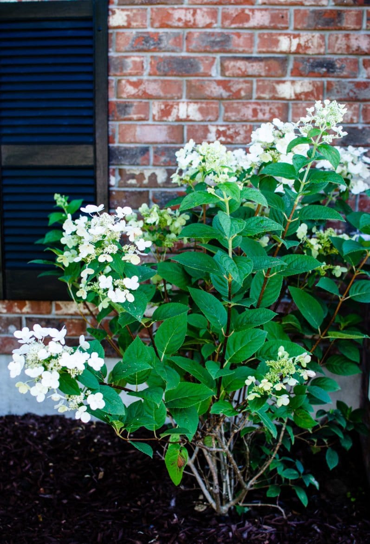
The camera's distance to the weathered brick at column 254, row 66 comes out to 2.26 metres.
The camera's distance to the red brick at column 254, row 18 comes out to 2.24 metres.
The camera's distance to pixel column 47, row 37 comes out to 2.29 metres.
The camera's distance to the green leaf at column 187, row 395 comes out to 1.54 metres.
The camera's distance to the green leafy plant comes out to 1.58 metres.
The camera's distance to pixel column 92, row 36 comes out to 2.27 metres.
The depth of pixel column 171, row 66 is 2.27 metres.
